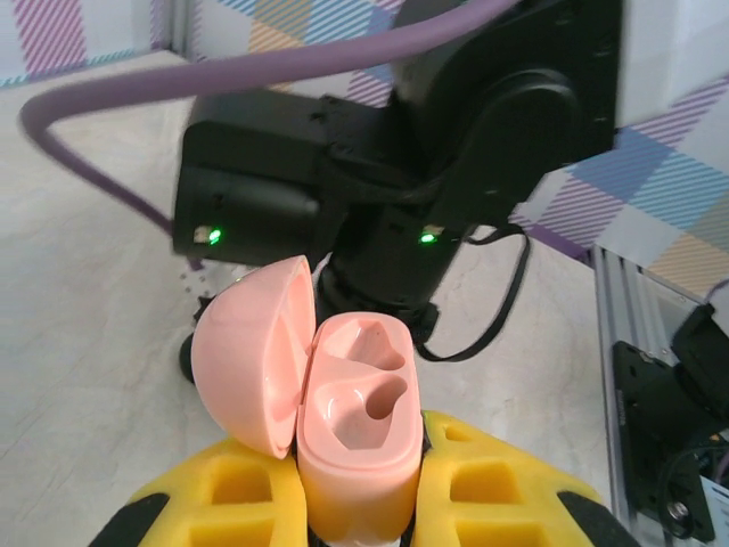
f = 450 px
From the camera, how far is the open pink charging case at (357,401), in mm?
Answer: 79 mm
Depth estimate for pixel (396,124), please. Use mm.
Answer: 187 mm
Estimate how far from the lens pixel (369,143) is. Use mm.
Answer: 168 mm
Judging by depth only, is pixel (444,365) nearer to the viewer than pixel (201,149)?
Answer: no
